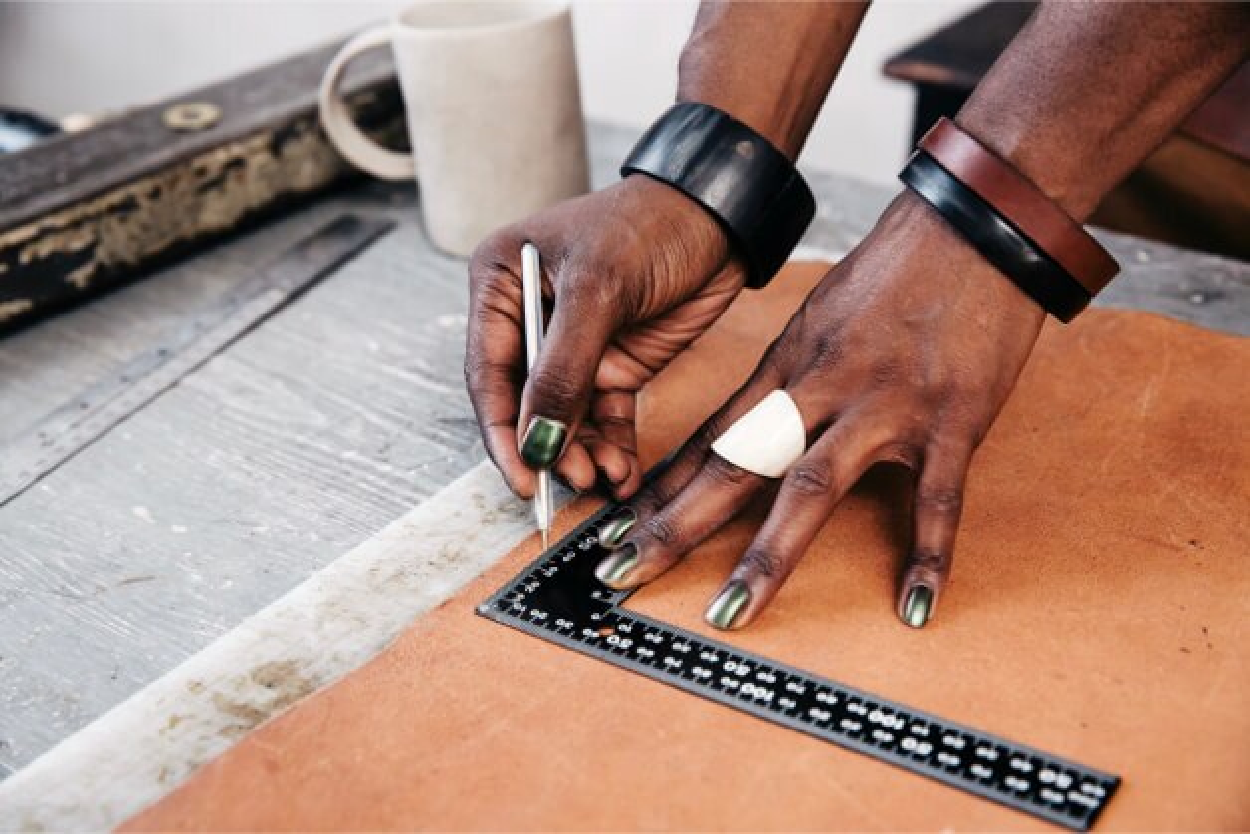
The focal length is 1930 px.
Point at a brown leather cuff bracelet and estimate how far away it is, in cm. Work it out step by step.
Pixel: (1020, 204)
Edges: (930, 130), (1109, 279)
Size in the image = √((1109 - 930)² + (279 - 130)²) = 233 px
True size ≈ 8.0 cm
Depth = focal length · true size / size in the image = 1930 · 8.0 / 233 = 66.3 cm
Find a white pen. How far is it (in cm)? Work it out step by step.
Pixel: (530, 359)
Edges: (530, 243), (546, 546)
Size in the image = √((546 - 530)² + (546 - 243)²) = 303 px
True size ≈ 10.9 cm
Depth = focal length · true size / size in the image = 1930 · 10.9 / 303 = 69.4 cm
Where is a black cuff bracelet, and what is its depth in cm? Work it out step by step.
Pixel: (729, 182)
Edges: (659, 120), (797, 239)
Size in the image = √((797 - 659)² + (239 - 120)²) = 182 px
True size ≈ 6.9 cm
Depth = focal length · true size / size in the image = 1930 · 6.9 / 182 = 73.2 cm
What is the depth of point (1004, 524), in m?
0.66
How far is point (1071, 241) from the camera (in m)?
0.67
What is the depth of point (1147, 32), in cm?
65.3
